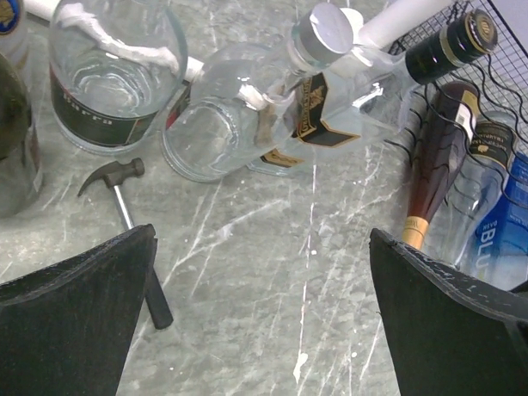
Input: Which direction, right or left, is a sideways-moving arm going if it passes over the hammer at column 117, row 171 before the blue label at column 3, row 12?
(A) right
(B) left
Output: (B)
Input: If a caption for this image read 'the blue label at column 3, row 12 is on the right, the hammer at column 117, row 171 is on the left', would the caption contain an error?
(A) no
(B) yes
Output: (B)
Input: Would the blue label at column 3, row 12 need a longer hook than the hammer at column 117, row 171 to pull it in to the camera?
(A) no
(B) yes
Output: (A)
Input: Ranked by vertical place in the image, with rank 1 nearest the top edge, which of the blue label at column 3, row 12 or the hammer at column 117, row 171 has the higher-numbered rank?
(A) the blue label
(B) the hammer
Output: (B)
